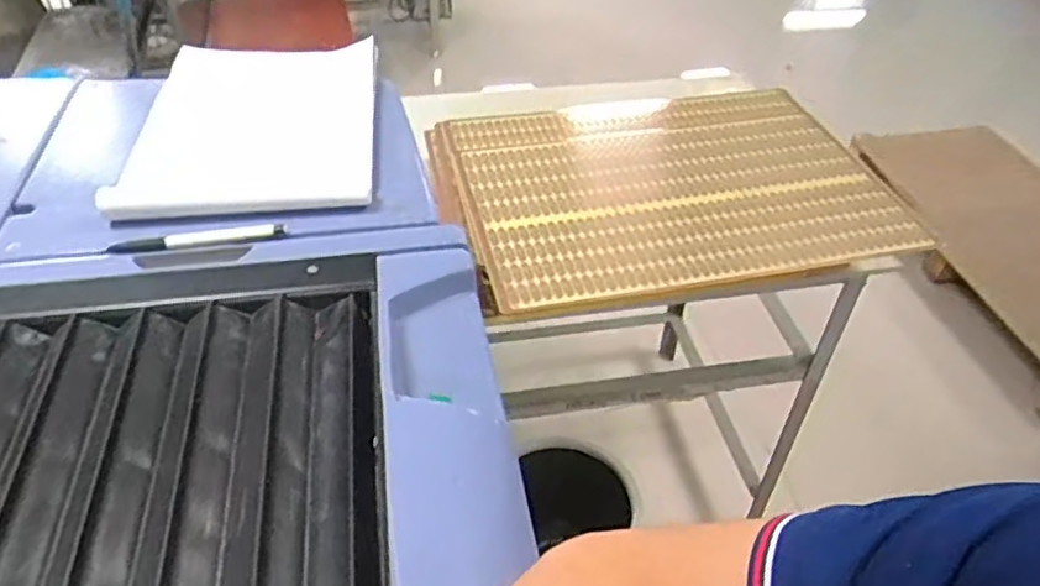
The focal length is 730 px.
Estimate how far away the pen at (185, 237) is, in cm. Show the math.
Opposite edges: (106, 248), (285, 230)
Physical size parallel to the image plane ≈ 14.5 cm
Apparent size = √((285 − 106)² + (248 − 230)²) = 180 px
Distance from the camera = focal length × physical size ÷ apparent size = 730 × 14.5 ÷ 180 = 58.8 cm
